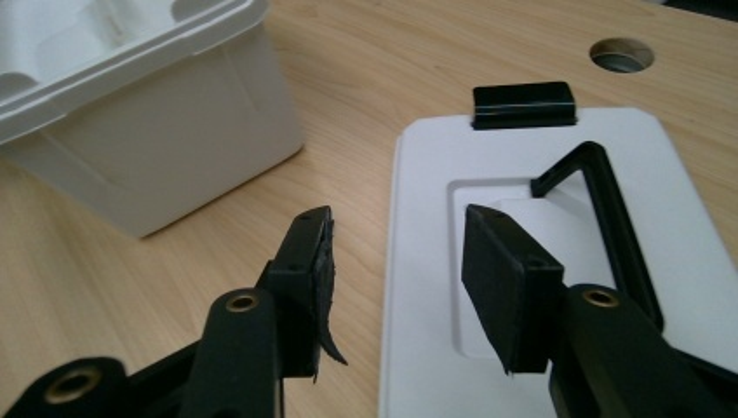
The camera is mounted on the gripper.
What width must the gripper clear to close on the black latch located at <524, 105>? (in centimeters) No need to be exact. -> about 3 cm
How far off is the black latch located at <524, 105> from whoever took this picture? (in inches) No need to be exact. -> about 10 in
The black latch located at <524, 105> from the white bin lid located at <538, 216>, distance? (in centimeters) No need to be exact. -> about 8 cm
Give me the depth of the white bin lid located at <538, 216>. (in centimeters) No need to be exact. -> about 23 cm
